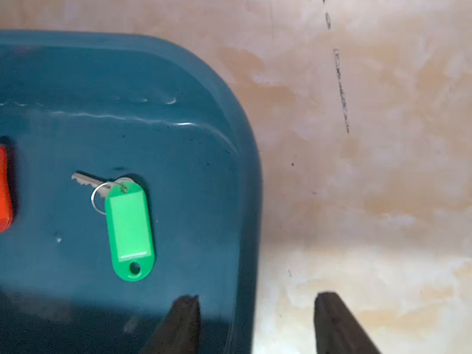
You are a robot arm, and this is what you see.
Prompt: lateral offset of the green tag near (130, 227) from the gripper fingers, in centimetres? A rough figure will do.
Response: left: 7 centimetres

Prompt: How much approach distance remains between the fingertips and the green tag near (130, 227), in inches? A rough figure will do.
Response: around 2 inches

